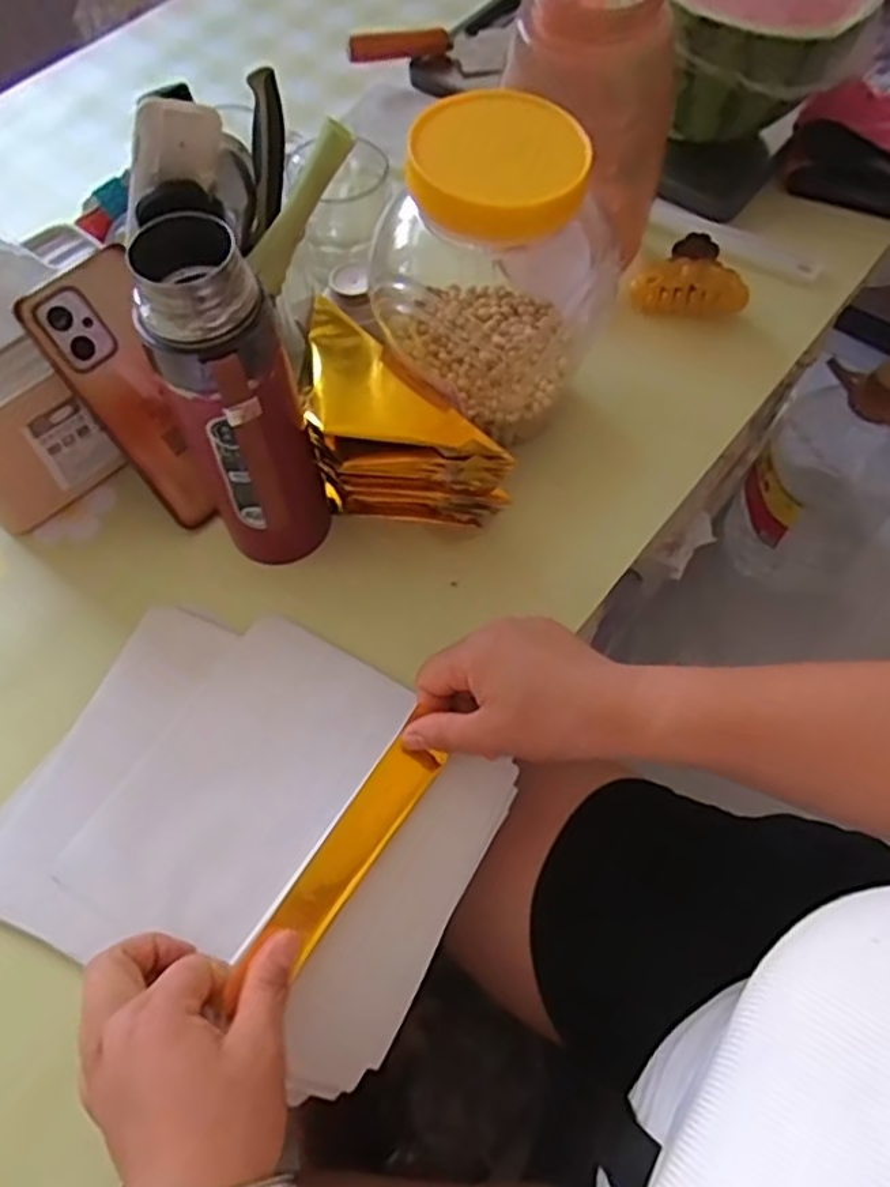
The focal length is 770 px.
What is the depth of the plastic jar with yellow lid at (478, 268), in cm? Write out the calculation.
Edge pixels: (500, 87), (500, 443)
Real size ~ 22.4 cm
Size in the image = 443 - 87 = 356 px
Distance = focal length * real size / size in the image = 770 * 22.4 / 356 = 48.4 cm
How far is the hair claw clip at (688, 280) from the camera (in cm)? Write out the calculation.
Edge pixels: (628, 293), (749, 293)
Real size ~ 9.3 cm
Size in the image = 749 - 628 = 121 px
Distance = focal length * real size / size in the image = 770 * 9.3 / 121 = 59.2 cm
